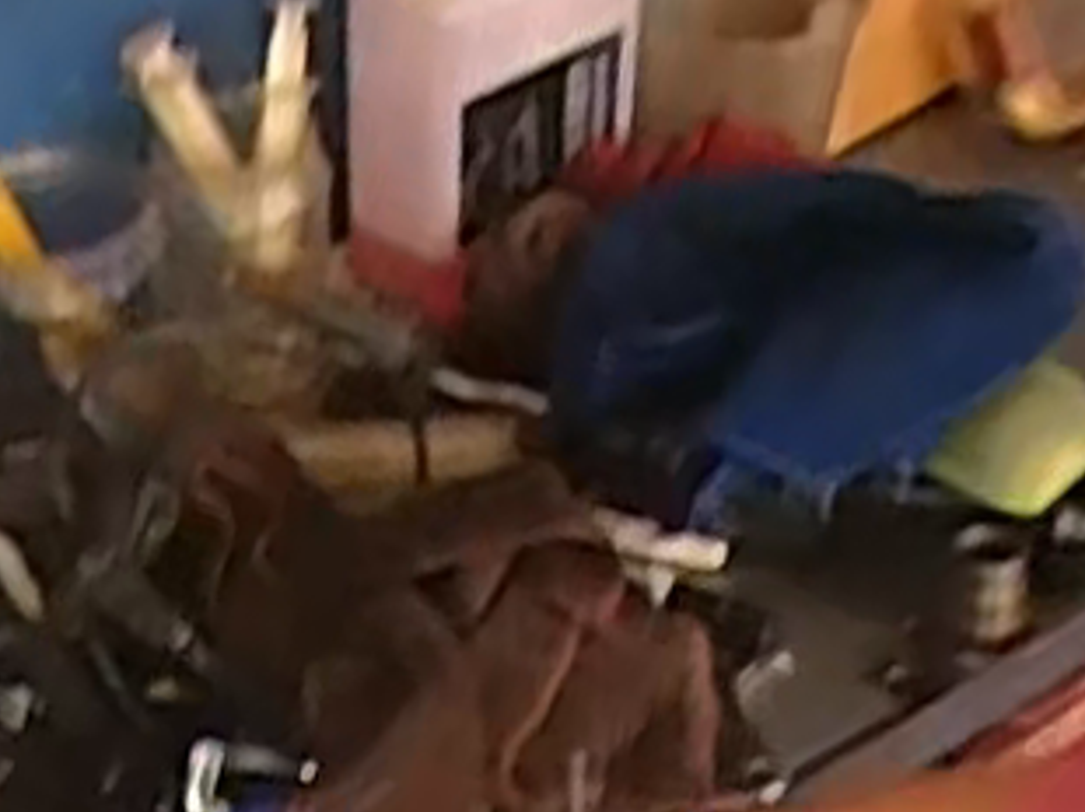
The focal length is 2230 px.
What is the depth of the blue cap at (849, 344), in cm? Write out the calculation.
Opposite edges: (546, 337), (1081, 311)
True size ≈ 20.9 cm
Size in pixels = sqrt((1081 - 546)^2 + (337 - 311)^2) = 536 px
Depth = focal length * true size / size in pixels = 2230 * 20.9 / 536 = 87.0 cm
